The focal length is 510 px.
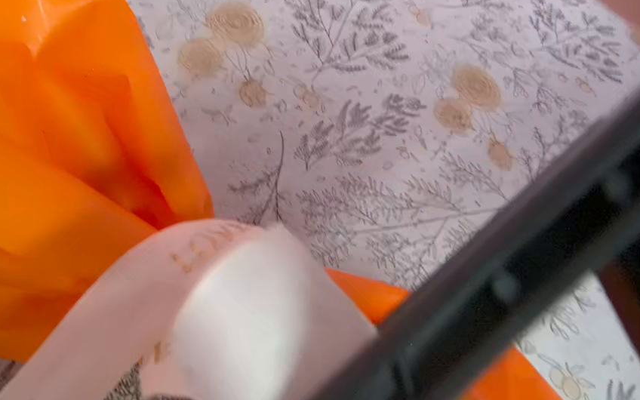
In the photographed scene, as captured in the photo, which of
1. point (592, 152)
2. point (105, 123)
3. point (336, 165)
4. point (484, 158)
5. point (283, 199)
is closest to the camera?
point (592, 152)

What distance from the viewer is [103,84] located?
19.1cm

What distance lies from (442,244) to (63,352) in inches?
8.54

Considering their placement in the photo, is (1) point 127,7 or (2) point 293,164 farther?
(2) point 293,164

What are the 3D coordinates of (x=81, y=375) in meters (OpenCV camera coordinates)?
(-0.071, 0.048, 0.149)

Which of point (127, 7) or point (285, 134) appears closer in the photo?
point (127, 7)

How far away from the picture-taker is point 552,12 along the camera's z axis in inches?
18.52

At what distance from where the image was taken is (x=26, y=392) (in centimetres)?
15.0

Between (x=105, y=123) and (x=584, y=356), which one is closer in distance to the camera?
(x=105, y=123)

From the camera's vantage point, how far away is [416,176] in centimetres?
32.6

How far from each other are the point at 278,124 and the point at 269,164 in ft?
0.091

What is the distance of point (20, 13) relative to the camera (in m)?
0.180

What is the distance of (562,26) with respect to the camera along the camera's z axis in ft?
1.524

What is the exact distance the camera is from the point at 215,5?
1.073 feet

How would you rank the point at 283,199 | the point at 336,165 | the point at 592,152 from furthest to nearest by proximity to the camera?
the point at 336,165, the point at 283,199, the point at 592,152

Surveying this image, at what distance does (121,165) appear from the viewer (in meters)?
0.196

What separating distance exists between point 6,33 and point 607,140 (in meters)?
0.199

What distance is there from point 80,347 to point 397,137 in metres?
0.234

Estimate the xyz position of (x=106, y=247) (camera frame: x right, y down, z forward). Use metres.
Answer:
(-0.069, 0.014, 0.159)

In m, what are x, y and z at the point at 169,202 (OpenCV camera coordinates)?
(-0.059, 0.001, 0.190)

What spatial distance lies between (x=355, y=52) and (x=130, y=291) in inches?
9.96

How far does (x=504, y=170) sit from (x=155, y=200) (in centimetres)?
24.6

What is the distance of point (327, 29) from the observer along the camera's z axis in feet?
1.169
